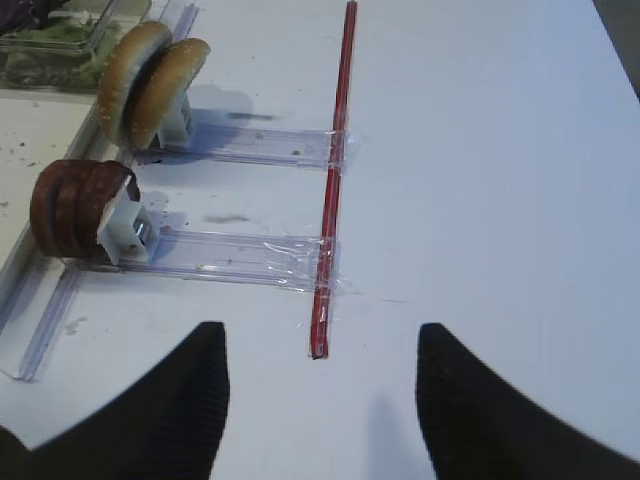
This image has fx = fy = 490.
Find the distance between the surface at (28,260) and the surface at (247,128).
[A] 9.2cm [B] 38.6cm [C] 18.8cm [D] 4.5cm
[C]
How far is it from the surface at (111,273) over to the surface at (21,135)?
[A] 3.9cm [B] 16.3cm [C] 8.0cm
[B]
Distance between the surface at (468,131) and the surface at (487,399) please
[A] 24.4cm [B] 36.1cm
[B]
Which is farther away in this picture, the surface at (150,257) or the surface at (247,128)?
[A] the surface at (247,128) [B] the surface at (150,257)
[A]
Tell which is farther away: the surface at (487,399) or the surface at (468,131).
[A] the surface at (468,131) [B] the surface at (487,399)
[A]
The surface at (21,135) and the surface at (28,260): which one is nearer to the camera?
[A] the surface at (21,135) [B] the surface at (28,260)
[B]
